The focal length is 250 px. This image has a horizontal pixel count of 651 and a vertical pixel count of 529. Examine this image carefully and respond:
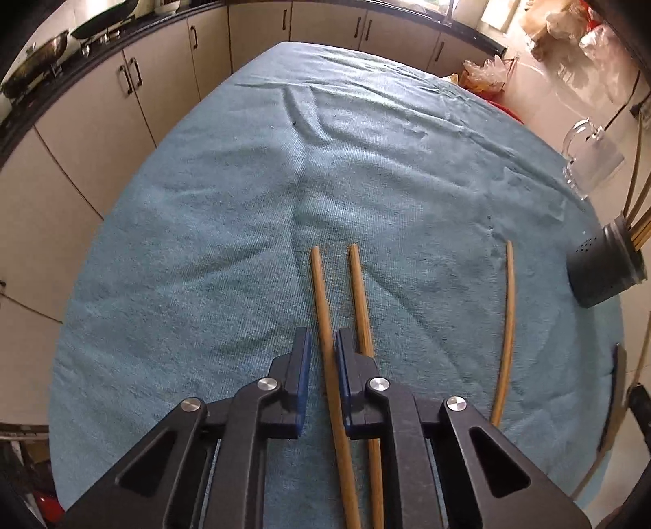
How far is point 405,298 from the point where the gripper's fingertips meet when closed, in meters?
0.054

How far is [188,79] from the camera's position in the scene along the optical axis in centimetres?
77.0

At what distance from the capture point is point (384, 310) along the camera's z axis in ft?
0.457

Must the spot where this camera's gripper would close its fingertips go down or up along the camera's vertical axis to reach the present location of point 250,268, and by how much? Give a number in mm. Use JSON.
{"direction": "up", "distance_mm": 36}

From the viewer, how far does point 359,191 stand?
172 mm

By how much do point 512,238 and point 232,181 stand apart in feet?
0.793

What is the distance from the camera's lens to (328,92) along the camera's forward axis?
0.227m

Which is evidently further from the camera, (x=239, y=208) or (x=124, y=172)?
(x=124, y=172)

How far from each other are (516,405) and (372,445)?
0.386 ft

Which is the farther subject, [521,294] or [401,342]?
[521,294]

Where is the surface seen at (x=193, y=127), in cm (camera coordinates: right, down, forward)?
(-12.1, -13.4, 18.2)

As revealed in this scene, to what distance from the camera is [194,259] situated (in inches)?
5.31

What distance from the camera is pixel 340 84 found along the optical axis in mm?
241

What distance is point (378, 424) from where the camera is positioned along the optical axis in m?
0.065

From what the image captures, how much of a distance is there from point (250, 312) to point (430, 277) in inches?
4.43

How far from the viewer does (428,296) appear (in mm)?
147

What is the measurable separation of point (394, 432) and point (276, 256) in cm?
11.3

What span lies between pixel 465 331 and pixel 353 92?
0.884ft

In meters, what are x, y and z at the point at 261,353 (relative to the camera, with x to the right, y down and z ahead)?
(-0.032, 0.042, 0.122)

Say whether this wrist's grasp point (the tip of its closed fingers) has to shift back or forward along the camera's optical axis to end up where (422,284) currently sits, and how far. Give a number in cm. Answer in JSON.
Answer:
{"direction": "forward", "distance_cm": 1.9}

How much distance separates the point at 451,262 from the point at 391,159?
10.0 centimetres

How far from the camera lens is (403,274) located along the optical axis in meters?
0.150

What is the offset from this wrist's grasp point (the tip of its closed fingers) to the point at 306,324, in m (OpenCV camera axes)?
(-0.009, -0.006, 0.000)

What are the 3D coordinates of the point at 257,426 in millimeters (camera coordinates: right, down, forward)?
(-19, 43, 59)

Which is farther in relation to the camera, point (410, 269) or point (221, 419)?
point (410, 269)

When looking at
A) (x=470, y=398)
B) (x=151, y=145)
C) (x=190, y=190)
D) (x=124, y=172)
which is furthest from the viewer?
(x=151, y=145)

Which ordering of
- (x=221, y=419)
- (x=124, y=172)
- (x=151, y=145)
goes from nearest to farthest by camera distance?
1. (x=221, y=419)
2. (x=124, y=172)
3. (x=151, y=145)
